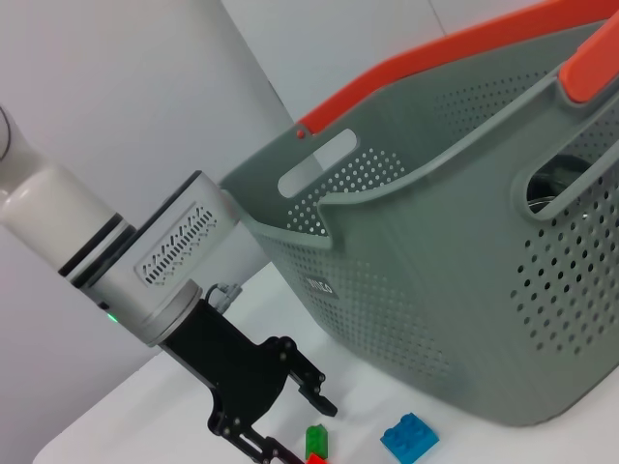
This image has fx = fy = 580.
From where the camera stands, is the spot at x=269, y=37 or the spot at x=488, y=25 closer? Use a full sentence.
Of the two, the spot at x=269, y=37 and the spot at x=488, y=25, the one nearest the camera is the spot at x=488, y=25.
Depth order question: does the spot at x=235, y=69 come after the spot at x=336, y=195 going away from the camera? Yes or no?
Yes.
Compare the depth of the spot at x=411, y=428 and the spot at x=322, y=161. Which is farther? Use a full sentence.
Of the spot at x=411, y=428 and the spot at x=322, y=161, the camera is farther from the spot at x=322, y=161.
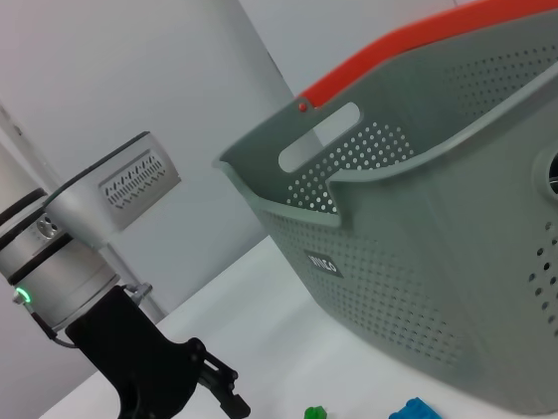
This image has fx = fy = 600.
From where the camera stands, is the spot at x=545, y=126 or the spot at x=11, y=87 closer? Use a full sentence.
Of the two, the spot at x=545, y=126 and the spot at x=11, y=87, the one nearest the camera is the spot at x=545, y=126.
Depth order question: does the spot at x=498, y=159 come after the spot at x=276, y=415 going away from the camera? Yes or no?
No.
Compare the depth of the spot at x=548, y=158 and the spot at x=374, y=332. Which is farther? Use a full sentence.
Of the spot at x=548, y=158 and the spot at x=374, y=332, the camera is farther from the spot at x=374, y=332.
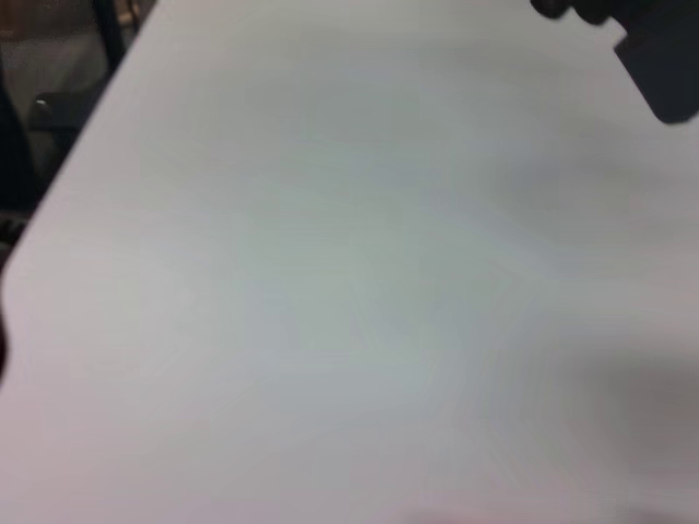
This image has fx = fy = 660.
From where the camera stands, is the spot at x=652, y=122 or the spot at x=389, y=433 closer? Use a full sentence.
Of the two, the spot at x=652, y=122 and the spot at x=389, y=433, the one nearest the camera is the spot at x=389, y=433.
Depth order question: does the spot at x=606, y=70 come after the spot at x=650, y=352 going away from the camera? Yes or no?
Yes.
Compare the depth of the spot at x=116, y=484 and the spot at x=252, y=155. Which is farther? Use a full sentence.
Of the spot at x=116, y=484 and the spot at x=252, y=155, the camera is farther from the spot at x=252, y=155.
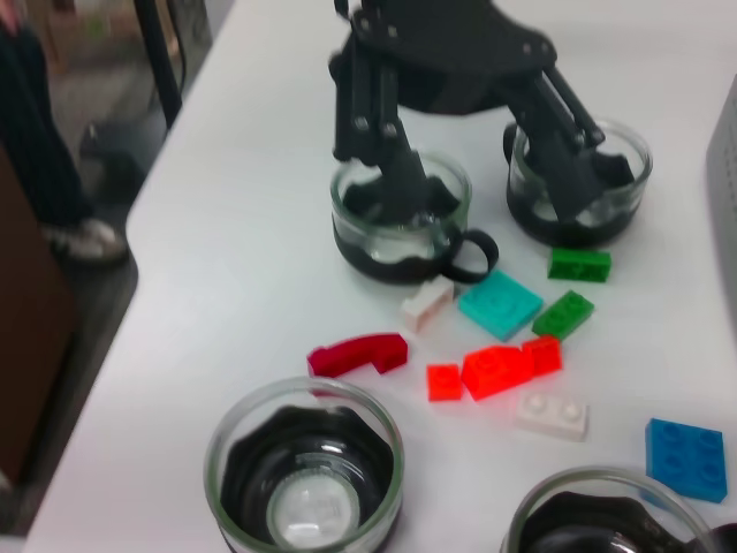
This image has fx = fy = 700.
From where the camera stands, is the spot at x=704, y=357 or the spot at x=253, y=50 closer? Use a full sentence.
Of the two, the spot at x=704, y=357 and the spot at x=253, y=50, the one nearest the camera is the spot at x=704, y=357.
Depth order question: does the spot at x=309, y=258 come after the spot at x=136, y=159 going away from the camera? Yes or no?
No.
